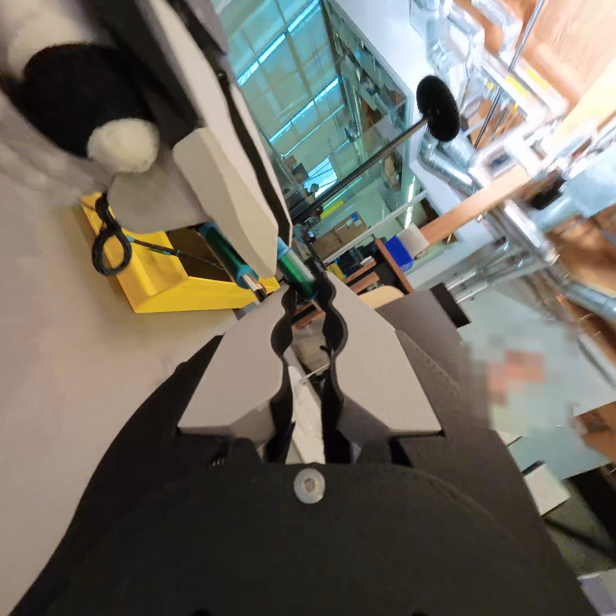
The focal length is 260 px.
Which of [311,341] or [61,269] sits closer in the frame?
[61,269]

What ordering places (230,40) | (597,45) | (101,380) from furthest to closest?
(230,40) > (597,45) > (101,380)

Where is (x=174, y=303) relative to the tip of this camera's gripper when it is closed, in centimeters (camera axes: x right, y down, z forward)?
(-19.3, 0.9, 21.9)

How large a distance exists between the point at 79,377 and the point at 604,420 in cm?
771.5

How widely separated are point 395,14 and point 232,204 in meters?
4.316

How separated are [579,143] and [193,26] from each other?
2638 millimetres

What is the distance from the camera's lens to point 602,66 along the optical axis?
6.938 feet

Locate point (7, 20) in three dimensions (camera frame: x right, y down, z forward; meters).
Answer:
(-0.084, -0.080, 0.072)

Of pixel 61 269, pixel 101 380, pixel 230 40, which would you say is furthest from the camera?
pixel 230 40

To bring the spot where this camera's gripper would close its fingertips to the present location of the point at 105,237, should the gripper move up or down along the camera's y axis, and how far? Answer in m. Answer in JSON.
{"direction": "up", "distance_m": 0.030}

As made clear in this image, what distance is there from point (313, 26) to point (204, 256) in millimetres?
6311

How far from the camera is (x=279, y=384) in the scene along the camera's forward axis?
75 millimetres

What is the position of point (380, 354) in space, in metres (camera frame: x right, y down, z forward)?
(0.024, 0.015, 0.085)

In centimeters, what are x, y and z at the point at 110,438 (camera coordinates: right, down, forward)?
(-18.6, 12.3, 24.3)

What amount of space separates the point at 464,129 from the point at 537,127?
53.48 inches

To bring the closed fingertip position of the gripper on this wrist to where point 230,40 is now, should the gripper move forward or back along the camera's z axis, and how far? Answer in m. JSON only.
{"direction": "forward", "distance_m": 3.856}

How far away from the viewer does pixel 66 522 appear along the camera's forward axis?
0.191 m

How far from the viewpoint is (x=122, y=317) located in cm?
32.5

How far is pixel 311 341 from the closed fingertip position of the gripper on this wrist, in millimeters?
3083

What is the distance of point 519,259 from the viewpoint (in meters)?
3.026

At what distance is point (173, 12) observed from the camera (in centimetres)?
8.7

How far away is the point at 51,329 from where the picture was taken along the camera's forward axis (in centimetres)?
25.1

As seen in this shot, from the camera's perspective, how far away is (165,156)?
9.2cm

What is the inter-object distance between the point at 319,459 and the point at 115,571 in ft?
1.778

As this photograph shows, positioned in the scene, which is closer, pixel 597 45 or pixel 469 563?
pixel 469 563

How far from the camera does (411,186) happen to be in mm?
4283
